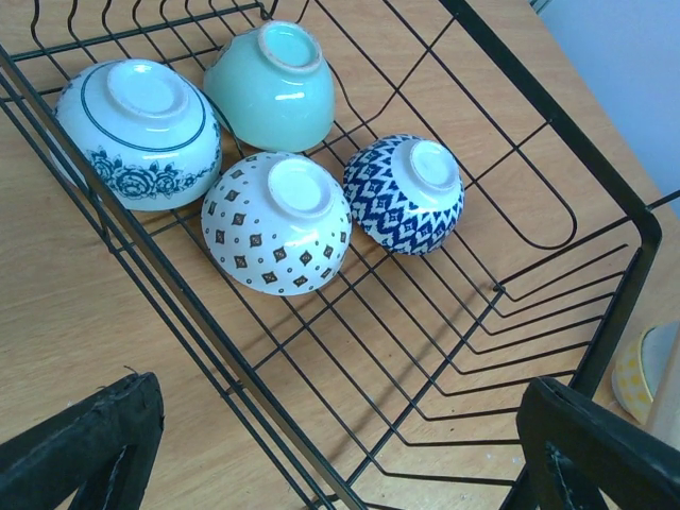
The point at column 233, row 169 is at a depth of 0.299 m.
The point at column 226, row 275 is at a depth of 0.317 m.
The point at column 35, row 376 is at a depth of 0.246 m.
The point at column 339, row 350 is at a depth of 0.330 m.
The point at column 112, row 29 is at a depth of 0.359 m.
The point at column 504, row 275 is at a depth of 0.445 m.
